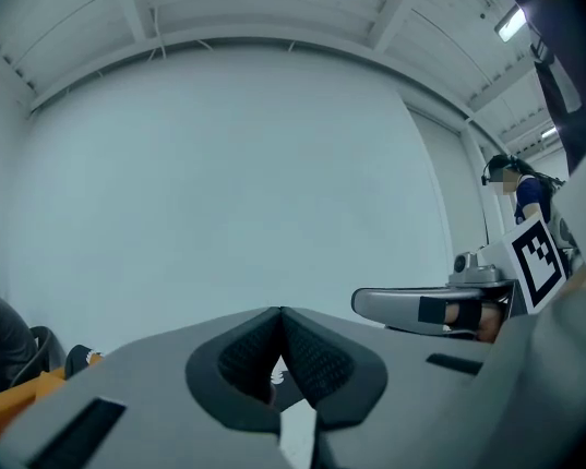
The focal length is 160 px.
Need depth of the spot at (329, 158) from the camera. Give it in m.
I'd say 0.775 m.
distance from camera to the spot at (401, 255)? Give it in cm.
The depth is 76.7 cm.
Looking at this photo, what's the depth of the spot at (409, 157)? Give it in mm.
Around 906 mm.
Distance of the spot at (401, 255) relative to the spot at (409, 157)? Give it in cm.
Close to 65.7 cm.
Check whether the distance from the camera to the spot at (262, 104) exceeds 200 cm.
no
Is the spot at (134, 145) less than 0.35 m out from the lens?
no
